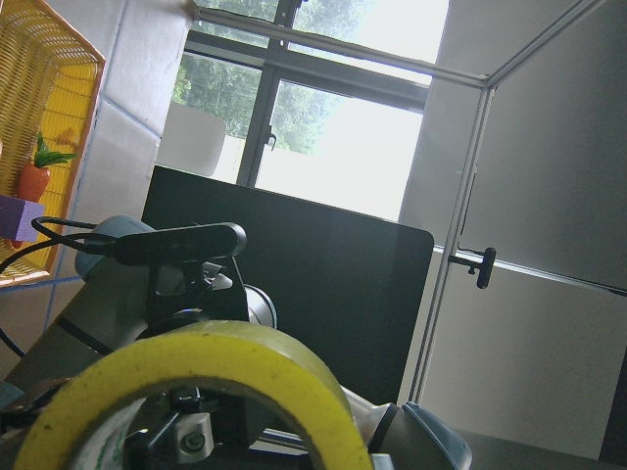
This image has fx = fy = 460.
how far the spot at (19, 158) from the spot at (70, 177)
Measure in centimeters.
8.6 centimeters
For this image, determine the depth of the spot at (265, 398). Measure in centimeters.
15.8 centimeters
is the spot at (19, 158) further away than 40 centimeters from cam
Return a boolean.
True
